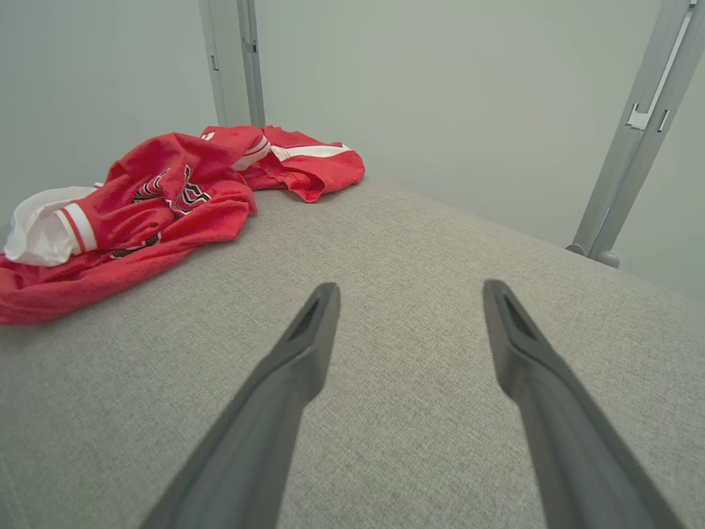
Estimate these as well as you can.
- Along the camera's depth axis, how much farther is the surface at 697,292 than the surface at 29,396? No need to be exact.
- roughly 30 cm
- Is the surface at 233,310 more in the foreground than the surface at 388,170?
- yes
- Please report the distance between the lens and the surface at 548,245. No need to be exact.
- roughly 41 cm
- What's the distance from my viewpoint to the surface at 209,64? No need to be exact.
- roughly 100 cm
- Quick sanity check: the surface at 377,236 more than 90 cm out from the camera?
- no
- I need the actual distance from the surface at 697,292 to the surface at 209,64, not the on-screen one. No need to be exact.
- roughly 124 cm
